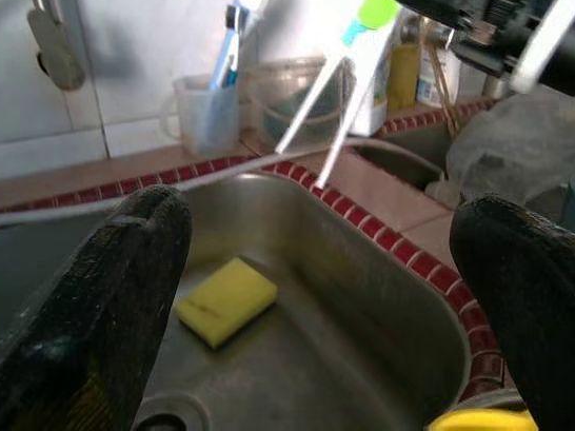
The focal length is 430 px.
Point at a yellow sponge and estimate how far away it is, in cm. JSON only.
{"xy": [234, 294], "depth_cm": 46.6}
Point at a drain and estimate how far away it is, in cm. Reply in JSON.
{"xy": [178, 412], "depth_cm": 37.9}
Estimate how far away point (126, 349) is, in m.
0.066
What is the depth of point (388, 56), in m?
0.531
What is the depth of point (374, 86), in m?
0.516
